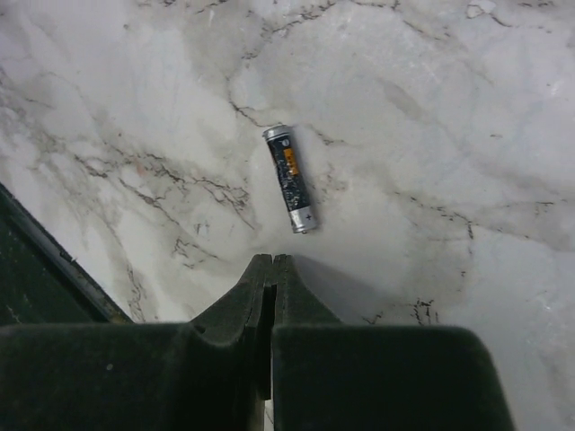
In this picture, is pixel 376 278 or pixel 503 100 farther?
pixel 376 278

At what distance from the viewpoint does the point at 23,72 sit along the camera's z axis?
0.217 m

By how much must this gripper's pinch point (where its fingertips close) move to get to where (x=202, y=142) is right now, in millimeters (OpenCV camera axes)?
(-34, -54, 14)

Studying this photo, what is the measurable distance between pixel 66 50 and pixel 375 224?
0.634 ft

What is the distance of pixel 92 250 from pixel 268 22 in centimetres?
17.1

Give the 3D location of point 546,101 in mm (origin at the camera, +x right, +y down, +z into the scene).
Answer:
(75, -34, 101)

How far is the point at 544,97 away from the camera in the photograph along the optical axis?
10.1cm

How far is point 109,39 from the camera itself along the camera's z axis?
17.7 centimetres

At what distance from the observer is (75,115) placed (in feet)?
0.663

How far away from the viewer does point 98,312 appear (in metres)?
0.244

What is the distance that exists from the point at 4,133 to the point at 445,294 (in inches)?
11.45

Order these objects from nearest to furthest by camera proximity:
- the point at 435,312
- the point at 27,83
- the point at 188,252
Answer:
the point at 435,312 → the point at 188,252 → the point at 27,83

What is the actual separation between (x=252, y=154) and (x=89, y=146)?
112 mm

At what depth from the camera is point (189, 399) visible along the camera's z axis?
38mm

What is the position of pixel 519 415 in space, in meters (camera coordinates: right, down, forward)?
(0.080, 0.069, 0.121)

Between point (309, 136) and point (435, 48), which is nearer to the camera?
point (435, 48)

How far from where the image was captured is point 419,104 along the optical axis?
0.117 meters

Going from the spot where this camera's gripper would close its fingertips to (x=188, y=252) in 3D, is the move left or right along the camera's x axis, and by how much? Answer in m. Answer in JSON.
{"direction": "left", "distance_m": 0.046}

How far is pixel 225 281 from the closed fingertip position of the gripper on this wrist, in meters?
0.037

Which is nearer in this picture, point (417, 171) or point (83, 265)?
point (417, 171)

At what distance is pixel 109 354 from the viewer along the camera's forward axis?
1.29 inches

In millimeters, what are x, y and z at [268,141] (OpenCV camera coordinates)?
(-9, -30, 141)

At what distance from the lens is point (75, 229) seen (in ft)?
0.736

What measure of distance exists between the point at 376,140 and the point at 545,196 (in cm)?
5.5

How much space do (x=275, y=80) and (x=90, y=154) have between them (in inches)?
5.03

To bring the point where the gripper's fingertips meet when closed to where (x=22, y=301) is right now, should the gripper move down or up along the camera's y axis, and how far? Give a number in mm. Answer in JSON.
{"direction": "down", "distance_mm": 47}

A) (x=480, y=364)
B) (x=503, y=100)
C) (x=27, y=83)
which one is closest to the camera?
(x=480, y=364)
